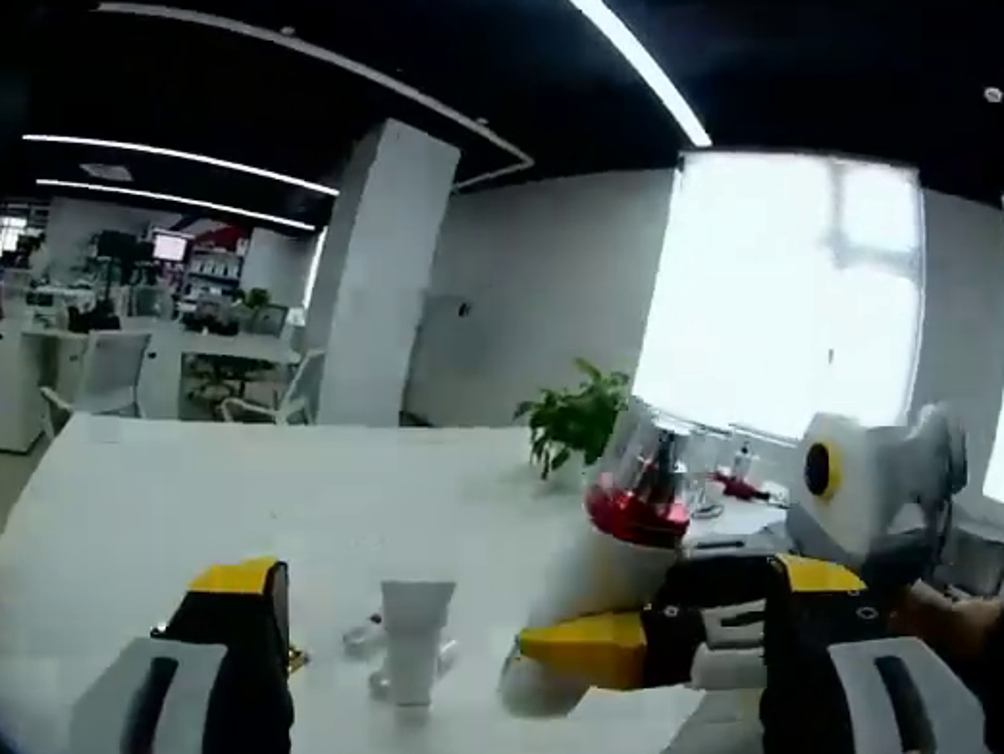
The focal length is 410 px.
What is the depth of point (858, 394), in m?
1.746
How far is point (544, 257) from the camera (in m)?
3.260
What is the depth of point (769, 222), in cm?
212.8
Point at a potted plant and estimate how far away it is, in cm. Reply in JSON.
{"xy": [569, 419], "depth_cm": 106.4}
